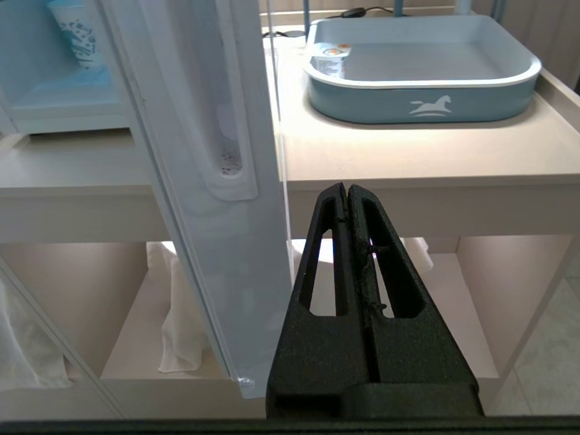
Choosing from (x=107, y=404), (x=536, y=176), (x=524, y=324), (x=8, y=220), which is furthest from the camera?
(x=107, y=404)

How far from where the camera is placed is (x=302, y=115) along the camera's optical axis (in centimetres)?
57.8

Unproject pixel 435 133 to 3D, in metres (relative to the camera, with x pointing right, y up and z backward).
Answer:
(0.194, 0.113, -0.517)

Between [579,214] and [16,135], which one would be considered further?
[16,135]

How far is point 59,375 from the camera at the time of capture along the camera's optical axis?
0.837 metres

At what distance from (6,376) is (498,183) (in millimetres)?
989

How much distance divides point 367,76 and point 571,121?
12.81 inches

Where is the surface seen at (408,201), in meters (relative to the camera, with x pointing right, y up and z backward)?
(0.143, 0.019, -0.468)

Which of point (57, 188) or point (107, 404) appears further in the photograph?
point (107, 404)

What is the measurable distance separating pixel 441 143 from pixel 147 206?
378 mm

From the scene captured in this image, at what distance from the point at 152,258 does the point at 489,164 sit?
2.184ft

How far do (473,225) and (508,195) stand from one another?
0.056 m

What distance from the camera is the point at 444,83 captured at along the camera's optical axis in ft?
1.657

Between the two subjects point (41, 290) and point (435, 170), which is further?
point (41, 290)

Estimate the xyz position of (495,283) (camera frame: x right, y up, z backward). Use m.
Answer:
(0.408, -0.131, -0.758)

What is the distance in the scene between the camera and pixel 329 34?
2.545 ft

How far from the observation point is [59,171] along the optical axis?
0.510 metres

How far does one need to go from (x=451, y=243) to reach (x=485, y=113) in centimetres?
53.2

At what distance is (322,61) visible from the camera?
24.97 inches

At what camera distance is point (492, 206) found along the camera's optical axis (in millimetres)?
468

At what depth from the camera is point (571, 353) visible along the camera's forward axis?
3.879 feet

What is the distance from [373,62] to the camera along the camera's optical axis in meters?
0.729

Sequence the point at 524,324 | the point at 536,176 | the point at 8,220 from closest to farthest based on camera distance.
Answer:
the point at 536,176, the point at 8,220, the point at 524,324
